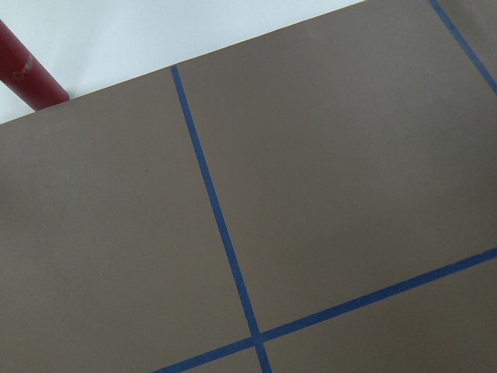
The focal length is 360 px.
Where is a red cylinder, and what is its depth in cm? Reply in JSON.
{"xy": [28, 65], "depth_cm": 56.4}
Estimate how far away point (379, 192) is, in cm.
44.5
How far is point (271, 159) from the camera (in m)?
0.476
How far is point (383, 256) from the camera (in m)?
0.417
